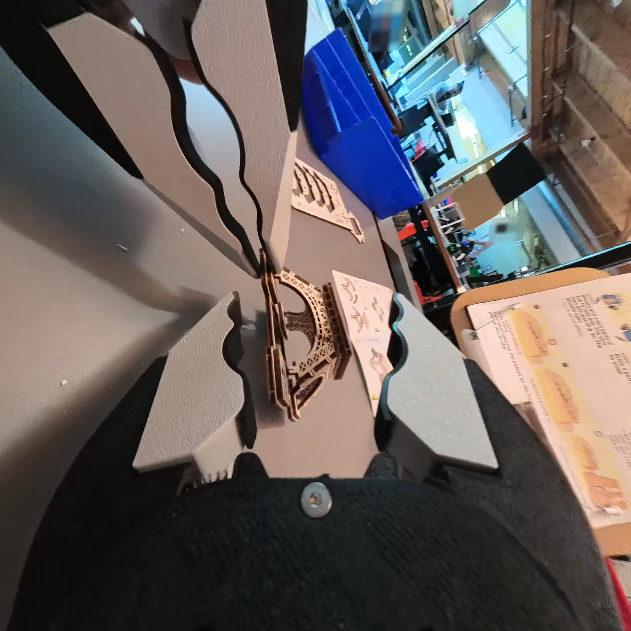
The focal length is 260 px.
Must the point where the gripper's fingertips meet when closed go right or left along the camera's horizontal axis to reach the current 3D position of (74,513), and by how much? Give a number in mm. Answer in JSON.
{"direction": "left", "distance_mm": 46}

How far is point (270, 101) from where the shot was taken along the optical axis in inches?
3.69

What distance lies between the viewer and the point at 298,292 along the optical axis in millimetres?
151

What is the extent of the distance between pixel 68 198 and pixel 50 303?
5.6 centimetres

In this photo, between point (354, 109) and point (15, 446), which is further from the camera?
point (354, 109)

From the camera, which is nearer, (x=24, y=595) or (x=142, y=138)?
(x=24, y=595)

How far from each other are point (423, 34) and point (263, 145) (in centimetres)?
726.6

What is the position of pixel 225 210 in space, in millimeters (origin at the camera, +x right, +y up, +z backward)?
(-41, 48, -121)

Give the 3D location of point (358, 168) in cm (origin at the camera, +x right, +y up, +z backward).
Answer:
(7.8, 26.6, -47.8)

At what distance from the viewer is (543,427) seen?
337 millimetres

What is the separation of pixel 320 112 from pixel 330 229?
0.719ft

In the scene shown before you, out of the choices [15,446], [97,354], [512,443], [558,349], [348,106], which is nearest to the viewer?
[512,443]

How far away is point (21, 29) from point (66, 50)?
0.01m

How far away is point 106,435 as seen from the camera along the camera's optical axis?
64 mm

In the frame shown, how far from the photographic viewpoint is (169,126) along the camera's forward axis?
93mm

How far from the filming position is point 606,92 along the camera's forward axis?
4.26 m

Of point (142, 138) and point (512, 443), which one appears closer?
point (512, 443)

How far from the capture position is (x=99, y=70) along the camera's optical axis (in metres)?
0.08

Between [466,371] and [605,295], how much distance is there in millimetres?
475

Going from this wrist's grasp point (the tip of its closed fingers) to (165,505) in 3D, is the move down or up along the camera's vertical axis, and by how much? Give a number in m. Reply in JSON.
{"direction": "down", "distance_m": 0.052}

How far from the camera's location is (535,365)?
36.5 centimetres

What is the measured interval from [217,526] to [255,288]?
179 mm

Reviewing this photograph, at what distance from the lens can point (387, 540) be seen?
0.147 feet

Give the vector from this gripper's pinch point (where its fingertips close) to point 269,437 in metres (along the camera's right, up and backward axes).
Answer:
(-0.030, -0.094, -0.020)

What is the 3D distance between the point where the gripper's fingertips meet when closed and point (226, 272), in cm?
7.9

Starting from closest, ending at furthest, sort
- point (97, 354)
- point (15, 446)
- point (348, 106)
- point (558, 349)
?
point (15, 446)
point (97, 354)
point (558, 349)
point (348, 106)

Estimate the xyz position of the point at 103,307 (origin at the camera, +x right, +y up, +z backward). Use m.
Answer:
(-0.100, 0.004, -0.124)
